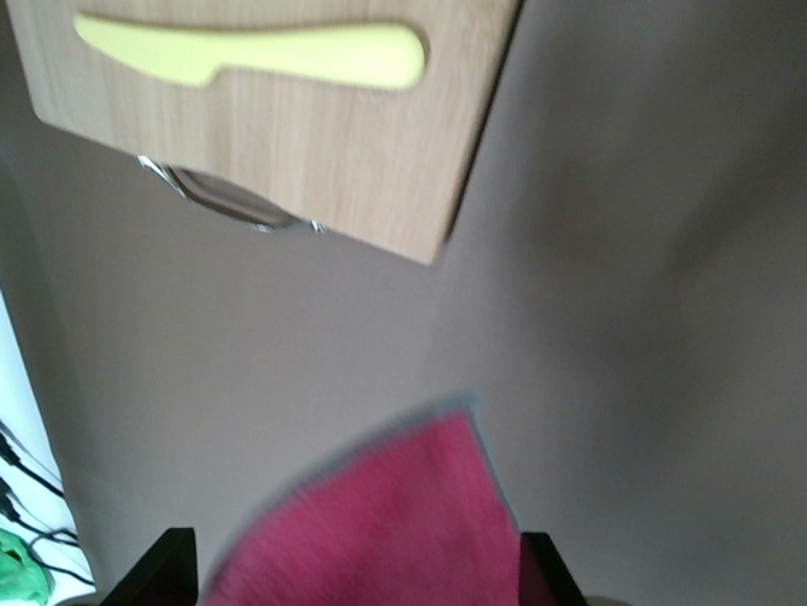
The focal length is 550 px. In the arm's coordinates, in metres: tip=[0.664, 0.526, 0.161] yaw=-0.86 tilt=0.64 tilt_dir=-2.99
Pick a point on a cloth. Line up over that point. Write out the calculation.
Cloth: pixel (382, 568)
Spot straight below the gripper: (363, 542)
Gap right in the picture ≈ 0.007 m
Gap up in the picture ≈ -0.006 m
Picture right, in the arm's axes = (cos(yaw), sin(yaw)) = (cos(-0.86), sin(-0.86)) = (0.652, -0.758)
Picture up, in the arm's axes = (-sin(yaw), cos(yaw)) = (0.758, 0.652)
Move = gap right * picture right + gap up * picture up = 0.007 * (0.652, -0.758) + (-0.006) * (0.758, 0.652) = (0.000, -0.009) m
New position = tip + move = (0.664, 0.526) + (0.000, -0.009) = (0.664, 0.517) m
Length of the move = sqrt(0.000^2 + (-0.009)^2) = 0.009 m
Already lined up (within 0.02 m)? 0.009 < 0.02, so yes
